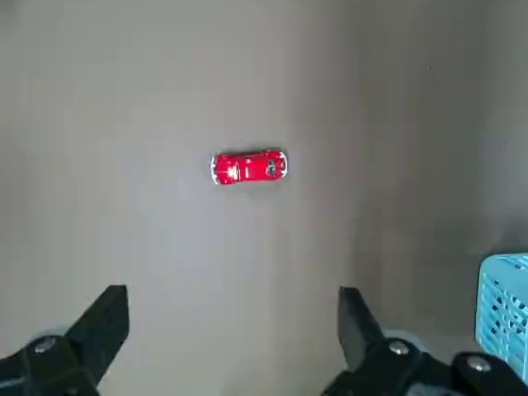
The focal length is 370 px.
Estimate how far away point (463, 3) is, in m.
0.540
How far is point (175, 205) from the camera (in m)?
0.598
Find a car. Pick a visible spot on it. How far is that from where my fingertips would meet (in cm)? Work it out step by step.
Where the fingertips would meet: at (235, 293), depth ~ 15.6 cm
Car: at (248, 168), depth ~ 55.4 cm
Forward = object depth - fingertip depth = 55.4 - 15.6 = 39.8 cm
Right of the fingertips ~ -0.1 cm
Down from the fingertips ~ -5.9 cm
Distance = sqrt(forward**2 + right**2 + down**2) = sqrt(39.8**2 + (-0.1)**2 + (-5.9)**2) = 40.2 cm
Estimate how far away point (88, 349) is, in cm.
11.0
